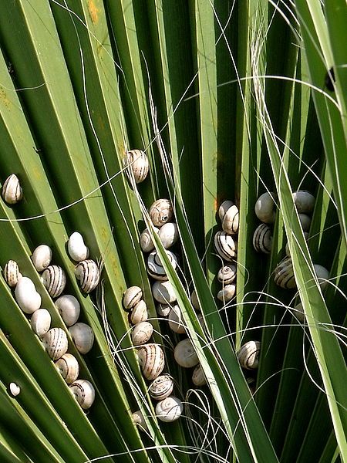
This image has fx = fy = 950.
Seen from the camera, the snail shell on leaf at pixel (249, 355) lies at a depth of 43.4 centimeters.
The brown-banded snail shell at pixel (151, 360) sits 44.4 centimeters from the camera.
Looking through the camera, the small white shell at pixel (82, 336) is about 44.4 centimeters away.
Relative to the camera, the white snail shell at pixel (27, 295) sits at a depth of 44.8 centimeters.
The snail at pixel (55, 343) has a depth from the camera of 44.0 centimeters.
